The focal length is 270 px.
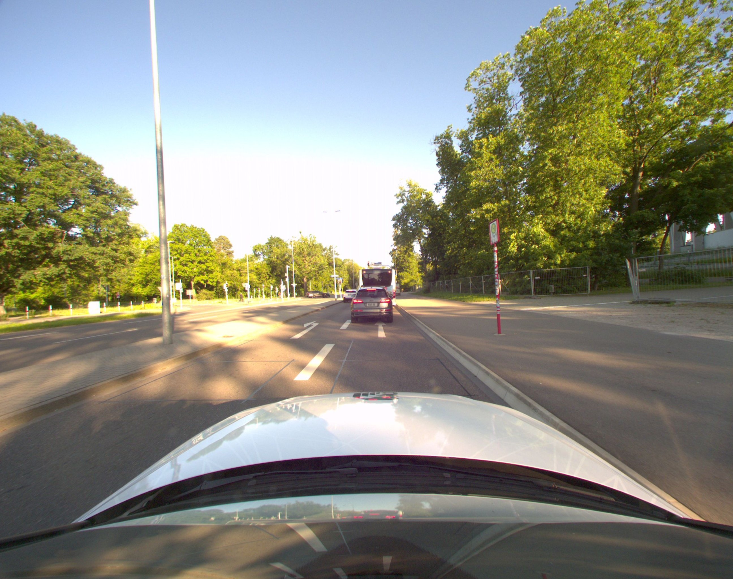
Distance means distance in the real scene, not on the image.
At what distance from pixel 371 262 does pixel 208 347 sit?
1465 inches

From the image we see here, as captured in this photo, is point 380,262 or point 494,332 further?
point 380,262

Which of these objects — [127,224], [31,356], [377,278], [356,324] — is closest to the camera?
[31,356]

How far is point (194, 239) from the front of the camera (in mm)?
73170

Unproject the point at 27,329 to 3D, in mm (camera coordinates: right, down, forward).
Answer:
(-17145, 2047, 13667)

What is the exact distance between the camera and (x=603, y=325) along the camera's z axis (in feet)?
24.7

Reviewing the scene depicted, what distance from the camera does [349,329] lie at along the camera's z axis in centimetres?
1023

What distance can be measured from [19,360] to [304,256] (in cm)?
7014

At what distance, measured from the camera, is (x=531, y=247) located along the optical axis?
21995 mm

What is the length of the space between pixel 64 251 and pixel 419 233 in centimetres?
4282

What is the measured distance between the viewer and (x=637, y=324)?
7.34 meters

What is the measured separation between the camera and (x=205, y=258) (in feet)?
247

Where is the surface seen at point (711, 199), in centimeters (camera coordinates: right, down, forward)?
(2666, -687, 2155)

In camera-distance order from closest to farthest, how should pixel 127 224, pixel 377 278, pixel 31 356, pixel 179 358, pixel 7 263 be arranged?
pixel 179 358, pixel 31 356, pixel 377 278, pixel 7 263, pixel 127 224

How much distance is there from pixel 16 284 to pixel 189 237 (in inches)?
1877

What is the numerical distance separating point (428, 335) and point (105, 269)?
44798 millimetres

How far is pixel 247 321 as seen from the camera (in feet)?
41.2

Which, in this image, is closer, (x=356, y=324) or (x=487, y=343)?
(x=487, y=343)

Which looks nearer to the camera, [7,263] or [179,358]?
[179,358]

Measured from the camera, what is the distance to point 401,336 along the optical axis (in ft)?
28.3

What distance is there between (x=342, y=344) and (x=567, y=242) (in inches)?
863

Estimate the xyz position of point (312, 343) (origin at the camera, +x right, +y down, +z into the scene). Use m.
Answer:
(-1.66, 1.54, 7.65)

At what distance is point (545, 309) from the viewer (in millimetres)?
12123
